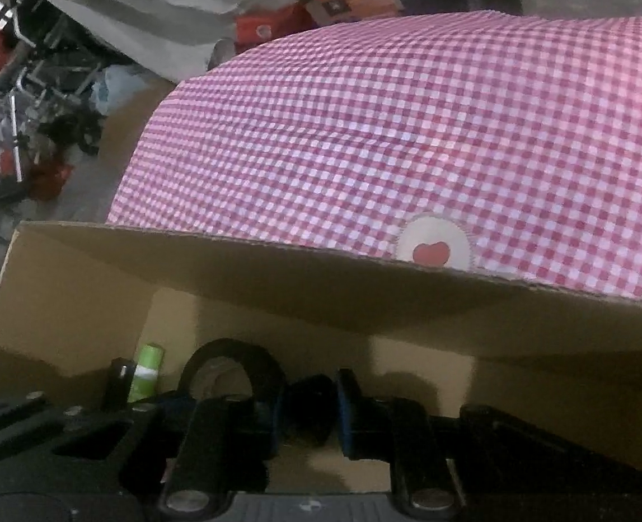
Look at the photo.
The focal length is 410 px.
When you look at this photo, can you tell me which of the two, the spot at (523, 404) or the spot at (144, 318), is positioned farther away from the camera that took it?
Answer:
spot at (144, 318)
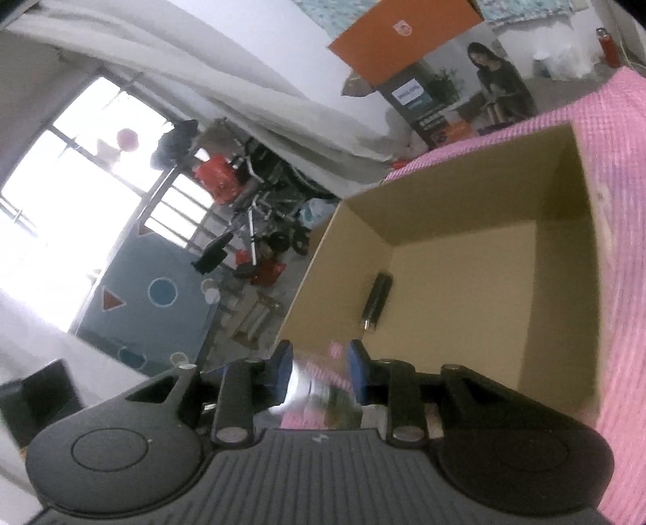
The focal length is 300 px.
When you look at this photo, can you tell me which of the two, the spot at (87, 370) or the spot at (541, 264), is positioned farther away from the camera that took it?
Answer:
spot at (87, 370)
